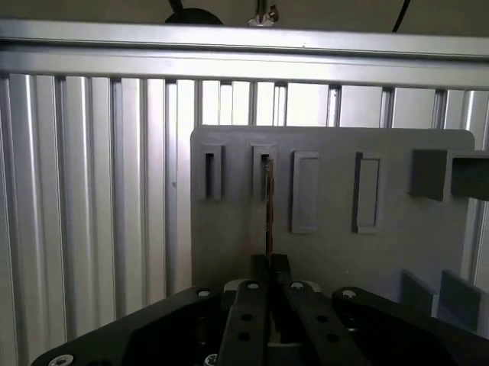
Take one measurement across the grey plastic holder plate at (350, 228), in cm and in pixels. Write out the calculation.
True size ≈ 20.5 cm
Edge pixels: (192, 210), (465, 216)
Size in pixels = √((465 − 192)² + (216 − 210)²) = 273 px
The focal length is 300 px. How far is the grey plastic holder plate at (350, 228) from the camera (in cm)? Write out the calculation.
Distance from the camera = focal length × true size / size in pixels = 300 × 20.5 / 273 = 22.5 cm
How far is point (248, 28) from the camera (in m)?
0.212
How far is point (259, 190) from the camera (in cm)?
21.4
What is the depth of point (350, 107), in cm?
22.0
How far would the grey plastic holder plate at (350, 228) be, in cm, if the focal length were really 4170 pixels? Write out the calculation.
Distance from the camera = focal length × true size / size in pixels = 4170 × 20.5 / 273 = 313.1 cm
